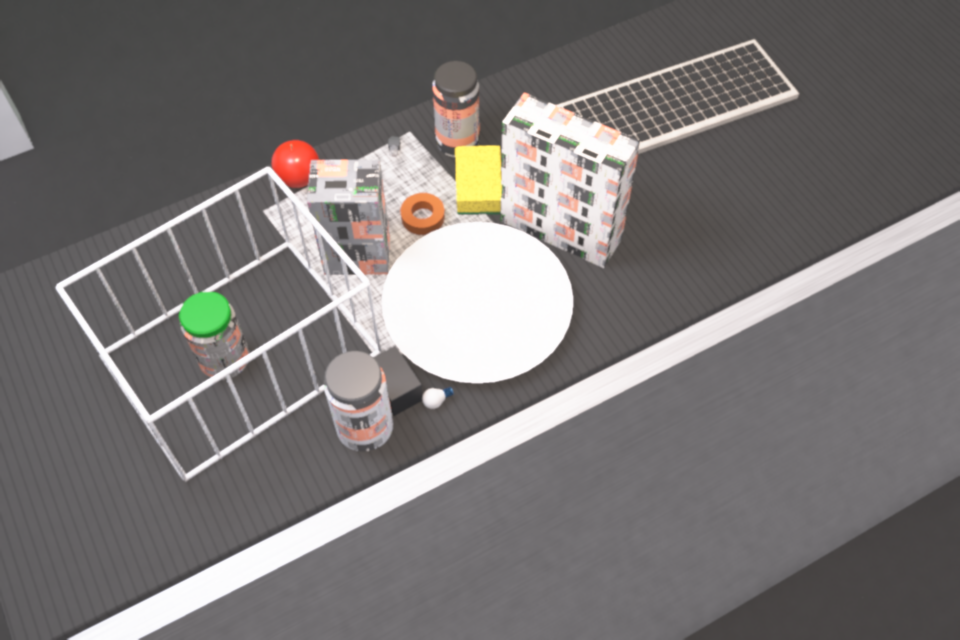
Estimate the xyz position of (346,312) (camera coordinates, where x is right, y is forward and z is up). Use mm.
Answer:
(-181, 1396, 10)

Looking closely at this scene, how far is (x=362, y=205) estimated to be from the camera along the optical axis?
1304 millimetres

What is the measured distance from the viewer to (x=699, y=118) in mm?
1565

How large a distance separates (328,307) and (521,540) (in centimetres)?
46.0

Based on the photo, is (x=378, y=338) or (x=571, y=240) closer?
(x=378, y=338)

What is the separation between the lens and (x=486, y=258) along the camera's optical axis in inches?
56.86

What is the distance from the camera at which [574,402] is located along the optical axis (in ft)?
2.291

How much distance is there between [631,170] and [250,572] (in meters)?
0.838

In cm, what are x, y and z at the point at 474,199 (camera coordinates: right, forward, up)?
(-0.8, 146.2, 17.1)

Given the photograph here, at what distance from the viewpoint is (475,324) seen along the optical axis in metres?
1.389

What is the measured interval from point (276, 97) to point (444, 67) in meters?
1.084

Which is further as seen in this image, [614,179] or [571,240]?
[571,240]

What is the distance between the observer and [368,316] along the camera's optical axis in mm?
1401

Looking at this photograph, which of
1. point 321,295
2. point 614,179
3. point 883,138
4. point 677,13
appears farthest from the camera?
point 677,13

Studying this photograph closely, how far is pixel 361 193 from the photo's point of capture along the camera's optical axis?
1304 millimetres

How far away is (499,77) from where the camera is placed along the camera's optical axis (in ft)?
5.367

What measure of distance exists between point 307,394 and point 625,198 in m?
0.491
